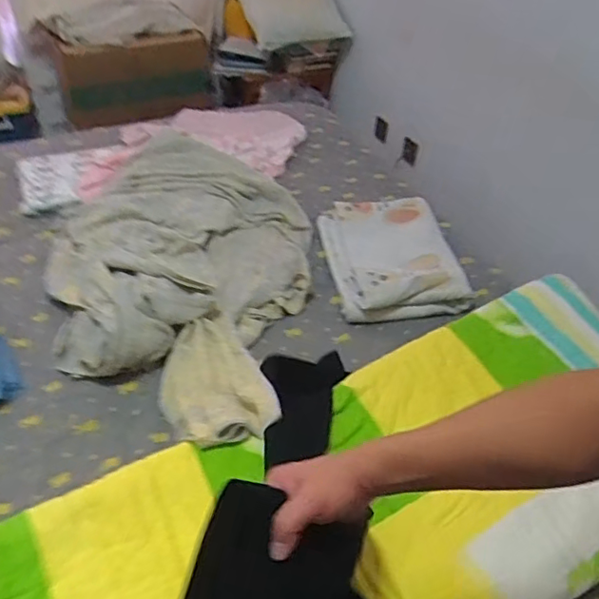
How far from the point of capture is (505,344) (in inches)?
45.91

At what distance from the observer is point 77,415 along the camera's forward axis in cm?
110.6

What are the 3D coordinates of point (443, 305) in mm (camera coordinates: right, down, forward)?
(346, 15, 1347)

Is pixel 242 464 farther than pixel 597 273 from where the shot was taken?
No

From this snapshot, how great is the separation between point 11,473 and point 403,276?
0.93 metres

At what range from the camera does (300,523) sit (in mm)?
477

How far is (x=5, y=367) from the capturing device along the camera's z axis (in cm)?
116.1

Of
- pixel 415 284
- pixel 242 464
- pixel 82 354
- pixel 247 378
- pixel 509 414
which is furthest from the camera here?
pixel 415 284

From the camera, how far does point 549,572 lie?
2.708ft

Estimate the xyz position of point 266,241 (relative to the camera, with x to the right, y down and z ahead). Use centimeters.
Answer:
(-9.0, -15.8, 153.8)

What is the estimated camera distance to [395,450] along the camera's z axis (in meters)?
0.51

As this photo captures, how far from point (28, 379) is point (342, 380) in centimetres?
65.3

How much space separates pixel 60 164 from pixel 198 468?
1.32 meters

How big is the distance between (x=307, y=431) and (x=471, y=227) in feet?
3.27

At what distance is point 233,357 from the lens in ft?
3.74

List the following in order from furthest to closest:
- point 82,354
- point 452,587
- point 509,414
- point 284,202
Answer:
1. point 284,202
2. point 82,354
3. point 452,587
4. point 509,414

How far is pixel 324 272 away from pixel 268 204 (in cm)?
32.0

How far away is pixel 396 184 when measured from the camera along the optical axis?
179.7 centimetres

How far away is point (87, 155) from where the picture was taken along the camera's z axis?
1852 mm

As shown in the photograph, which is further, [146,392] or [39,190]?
[39,190]

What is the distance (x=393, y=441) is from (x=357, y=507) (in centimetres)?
6.7

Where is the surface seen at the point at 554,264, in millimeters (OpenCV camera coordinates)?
(816, -111, 1790)

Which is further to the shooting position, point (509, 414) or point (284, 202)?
point (284, 202)
